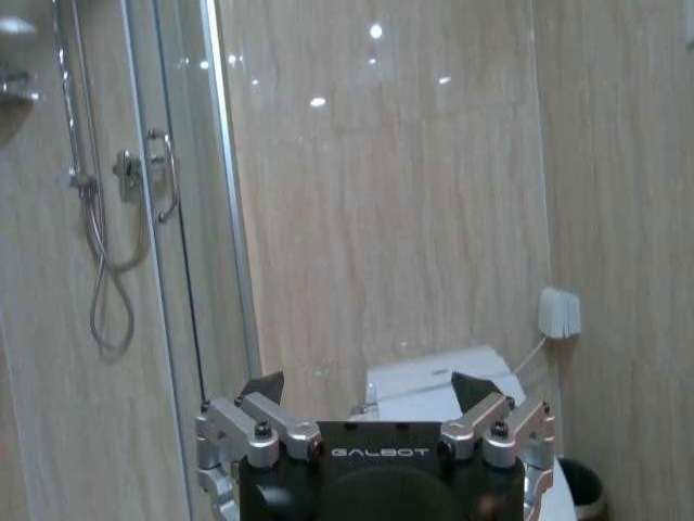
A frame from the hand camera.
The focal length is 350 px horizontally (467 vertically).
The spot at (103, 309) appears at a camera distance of 50in.
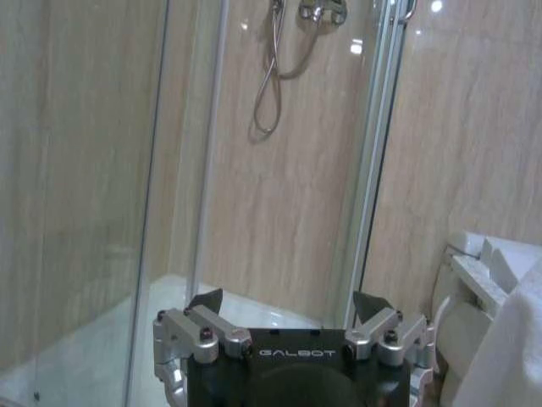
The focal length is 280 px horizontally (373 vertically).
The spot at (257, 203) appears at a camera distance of 52in.
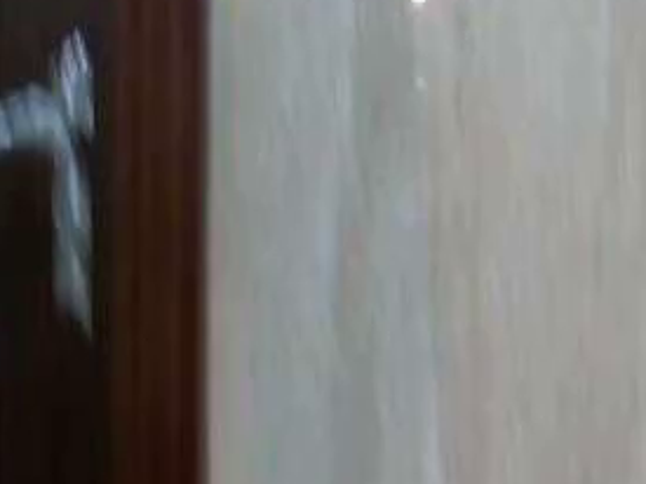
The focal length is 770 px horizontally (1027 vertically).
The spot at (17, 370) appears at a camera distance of 24in.
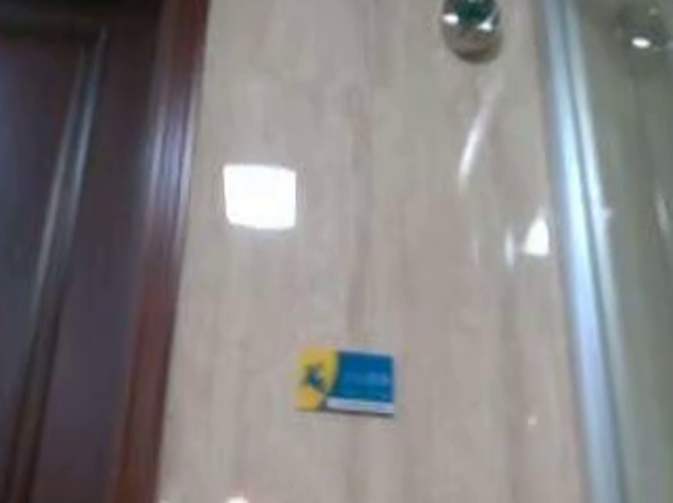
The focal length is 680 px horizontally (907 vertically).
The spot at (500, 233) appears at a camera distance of 39in.
